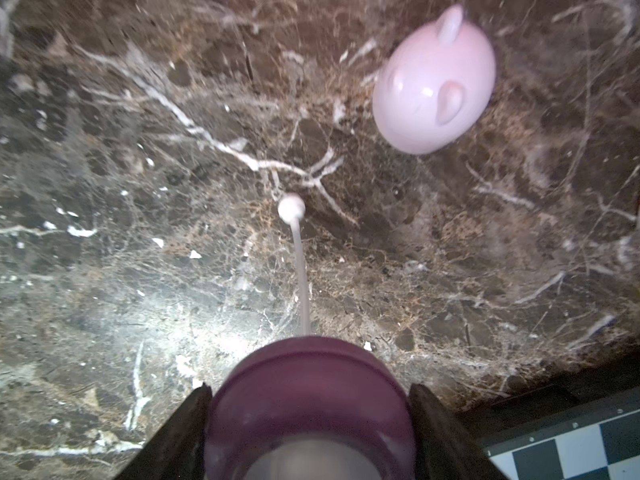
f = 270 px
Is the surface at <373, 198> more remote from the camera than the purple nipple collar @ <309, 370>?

yes

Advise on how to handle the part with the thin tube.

Hold it by the collar and avoid bending the tube.

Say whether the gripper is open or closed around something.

The gripper is closed around a purple, ring-shaped part with a thin tube sticking out.

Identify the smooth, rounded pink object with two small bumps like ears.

It looks like a pink dome-shaped cap with little ears, perhaps the lid of a baby bottle.

